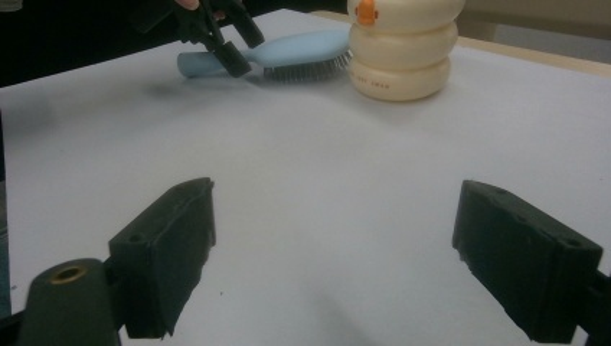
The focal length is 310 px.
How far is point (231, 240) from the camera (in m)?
0.201
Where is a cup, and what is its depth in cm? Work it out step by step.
Position in the image: (402, 49)
Endpoints: (350, 50), (451, 50)
Size in the image = 451 − 350 = 101 px
Actual size ≈ 9.3 cm
Depth = focal length × actual size / size in the image = 310 × 9.3 / 101 = 28.5 cm
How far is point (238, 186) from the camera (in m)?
0.239
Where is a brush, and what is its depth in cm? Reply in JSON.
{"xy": [303, 49], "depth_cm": 35.1}
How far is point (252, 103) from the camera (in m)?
0.340
